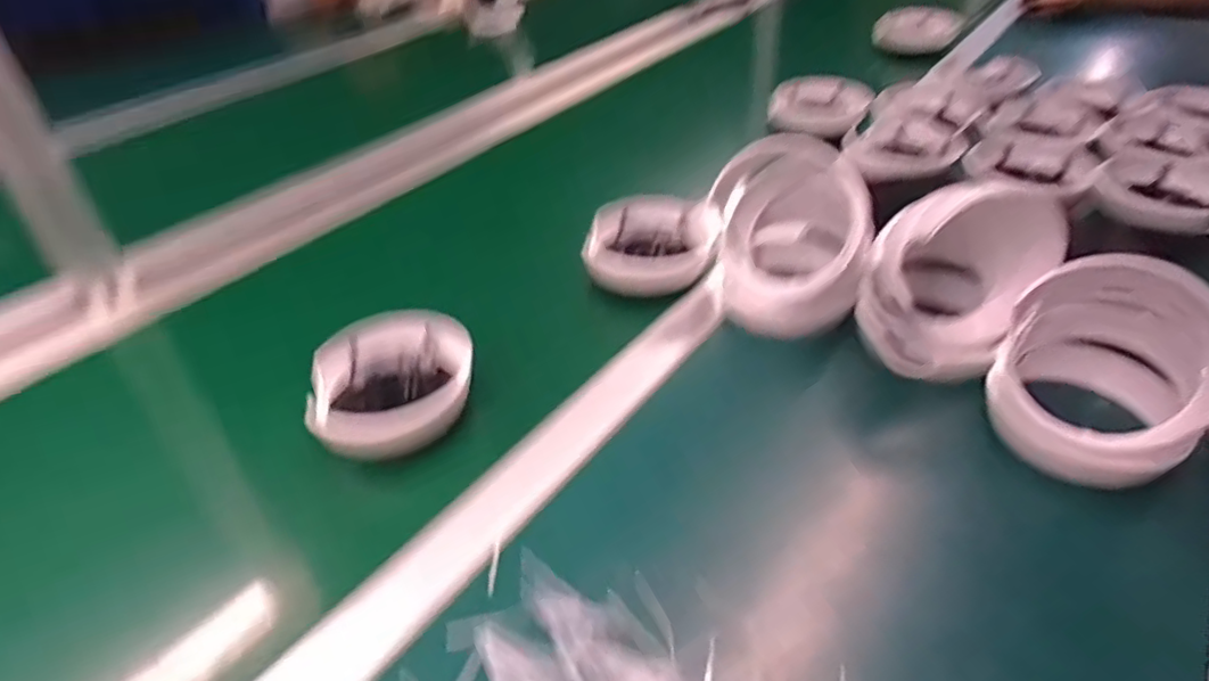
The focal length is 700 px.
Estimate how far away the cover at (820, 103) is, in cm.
87.1
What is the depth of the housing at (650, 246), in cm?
65.1
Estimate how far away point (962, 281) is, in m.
0.448
